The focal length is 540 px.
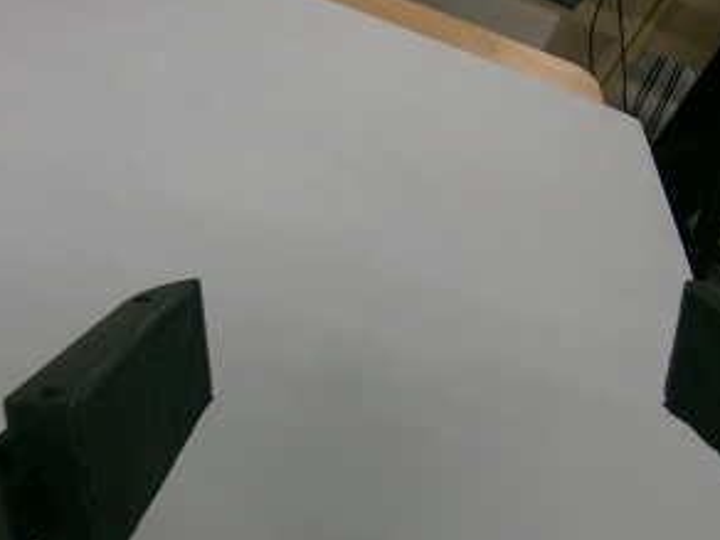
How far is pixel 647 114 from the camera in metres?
1.512

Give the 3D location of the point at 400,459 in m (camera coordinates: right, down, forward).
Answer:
(0.012, 0.057, 0.160)

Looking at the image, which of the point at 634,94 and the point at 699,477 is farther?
the point at 634,94

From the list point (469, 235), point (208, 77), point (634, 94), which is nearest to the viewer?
point (469, 235)

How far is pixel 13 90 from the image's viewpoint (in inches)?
8.53

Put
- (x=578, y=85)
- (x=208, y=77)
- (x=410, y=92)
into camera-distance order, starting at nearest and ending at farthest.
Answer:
(x=208, y=77) → (x=410, y=92) → (x=578, y=85)

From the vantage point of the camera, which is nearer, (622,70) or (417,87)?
(417,87)

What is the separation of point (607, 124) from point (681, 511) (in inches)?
9.59

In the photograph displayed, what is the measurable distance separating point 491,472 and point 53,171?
181 mm

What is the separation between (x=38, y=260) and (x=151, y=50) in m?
0.131

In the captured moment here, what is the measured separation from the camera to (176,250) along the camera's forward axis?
188mm

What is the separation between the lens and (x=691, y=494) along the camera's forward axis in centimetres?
17.7

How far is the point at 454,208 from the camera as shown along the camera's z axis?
9.46 inches

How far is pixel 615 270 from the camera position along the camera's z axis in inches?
9.56

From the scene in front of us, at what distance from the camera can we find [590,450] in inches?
7.01

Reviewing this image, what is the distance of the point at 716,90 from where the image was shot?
3.219 ft

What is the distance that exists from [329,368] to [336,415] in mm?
16

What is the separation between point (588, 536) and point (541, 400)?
45 millimetres

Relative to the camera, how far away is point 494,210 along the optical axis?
0.810 ft

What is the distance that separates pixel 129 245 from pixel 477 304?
127mm

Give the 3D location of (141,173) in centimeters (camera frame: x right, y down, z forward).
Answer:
(-8.2, -3.6, 20.6)

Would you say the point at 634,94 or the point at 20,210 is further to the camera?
the point at 634,94

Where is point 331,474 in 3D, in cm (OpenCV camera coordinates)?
(-0.8, 5.8, 15.2)
